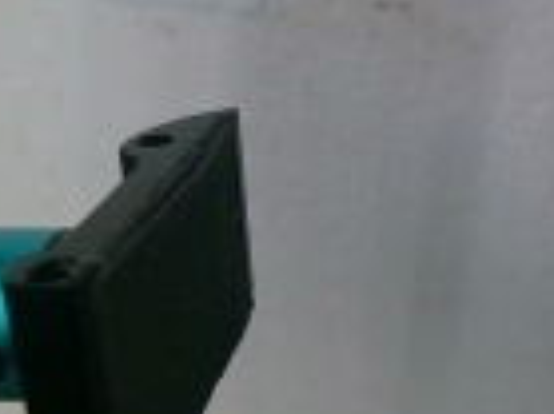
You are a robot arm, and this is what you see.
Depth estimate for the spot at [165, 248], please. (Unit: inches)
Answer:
3.3in.
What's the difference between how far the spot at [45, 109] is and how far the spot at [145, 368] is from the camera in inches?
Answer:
4.4in.
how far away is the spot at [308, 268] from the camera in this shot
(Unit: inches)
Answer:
7.3in.
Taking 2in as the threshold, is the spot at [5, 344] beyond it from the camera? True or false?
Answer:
True.
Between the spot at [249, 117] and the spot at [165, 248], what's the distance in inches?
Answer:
3.7in.
